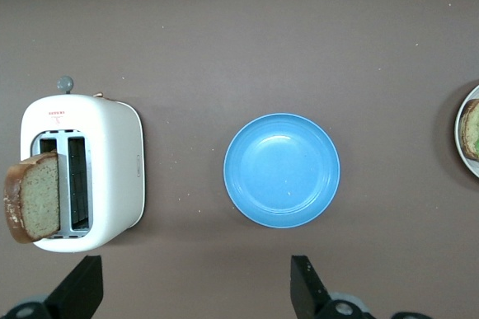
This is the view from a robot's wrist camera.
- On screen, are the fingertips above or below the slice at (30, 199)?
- below
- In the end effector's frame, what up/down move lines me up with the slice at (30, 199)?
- down by 2.8 centimetres
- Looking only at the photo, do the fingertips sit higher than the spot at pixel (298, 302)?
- yes
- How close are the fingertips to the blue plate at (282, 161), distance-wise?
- approx 42.0 centimetres
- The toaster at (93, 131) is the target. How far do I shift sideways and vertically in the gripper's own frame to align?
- left by 16.1 centimetres and up by 5.1 centimetres
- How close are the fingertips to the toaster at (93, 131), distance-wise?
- approx 32.6 centimetres
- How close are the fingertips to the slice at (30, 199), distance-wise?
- approx 31.1 centimetres
